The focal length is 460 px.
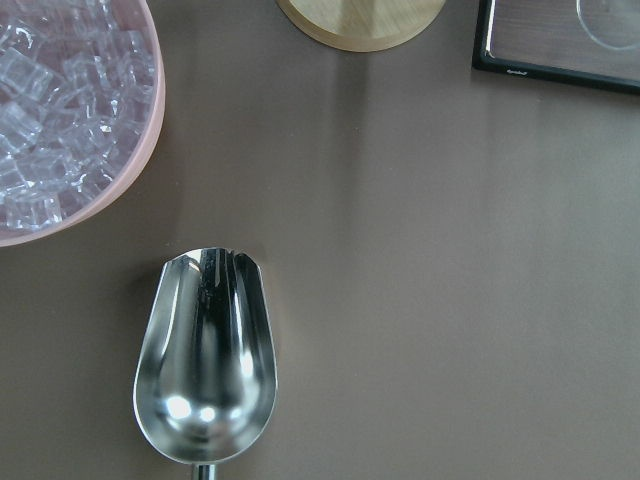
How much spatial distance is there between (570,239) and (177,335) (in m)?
0.31

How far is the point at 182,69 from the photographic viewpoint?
356mm

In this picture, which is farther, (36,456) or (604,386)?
(604,386)

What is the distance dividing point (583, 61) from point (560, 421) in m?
0.28

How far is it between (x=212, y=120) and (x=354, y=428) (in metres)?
0.26

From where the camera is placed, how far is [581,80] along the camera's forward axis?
36.3 centimetres

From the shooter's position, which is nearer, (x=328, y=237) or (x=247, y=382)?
(x=247, y=382)

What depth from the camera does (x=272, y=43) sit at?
360 mm

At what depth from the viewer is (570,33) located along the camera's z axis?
0.36m

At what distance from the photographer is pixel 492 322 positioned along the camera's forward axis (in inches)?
14.32

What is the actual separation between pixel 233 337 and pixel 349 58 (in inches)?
9.08

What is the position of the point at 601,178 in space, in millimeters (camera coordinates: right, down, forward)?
(225, -48, 370)

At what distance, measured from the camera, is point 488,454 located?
0.36 m

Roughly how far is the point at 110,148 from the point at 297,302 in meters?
0.17

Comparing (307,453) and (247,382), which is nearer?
(247,382)

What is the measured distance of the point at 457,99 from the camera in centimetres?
36.6

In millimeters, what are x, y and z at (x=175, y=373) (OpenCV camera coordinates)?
(-101, 94, 322)

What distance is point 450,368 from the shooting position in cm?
36.1

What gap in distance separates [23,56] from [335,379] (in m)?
0.31

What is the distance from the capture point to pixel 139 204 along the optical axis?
35.2 cm

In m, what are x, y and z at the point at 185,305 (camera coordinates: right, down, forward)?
(-0.097, 0.048, 0.329)
